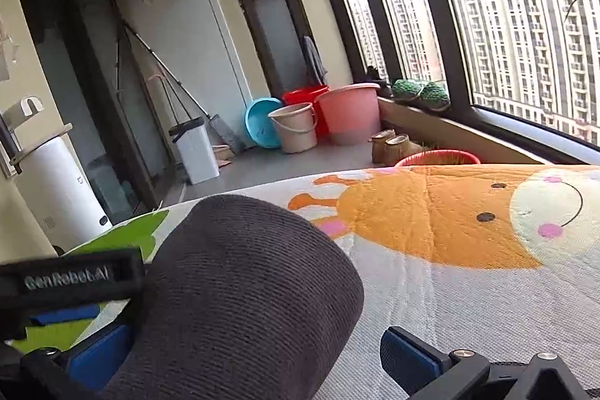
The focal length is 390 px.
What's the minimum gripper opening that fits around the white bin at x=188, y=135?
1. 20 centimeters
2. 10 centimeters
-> 1. 20 centimeters
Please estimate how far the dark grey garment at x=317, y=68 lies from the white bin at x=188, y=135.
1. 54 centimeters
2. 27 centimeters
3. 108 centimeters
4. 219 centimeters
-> 3. 108 centimeters
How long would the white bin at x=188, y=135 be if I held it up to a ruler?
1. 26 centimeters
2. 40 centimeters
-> 2. 40 centimeters
